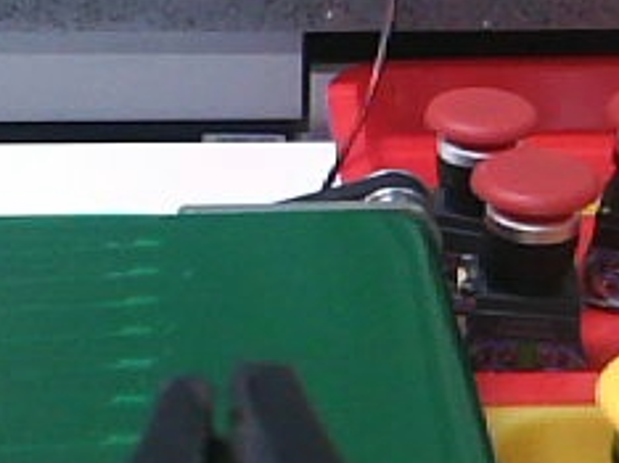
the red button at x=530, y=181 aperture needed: 3.6 centimeters
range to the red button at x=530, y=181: 39.4 centimeters
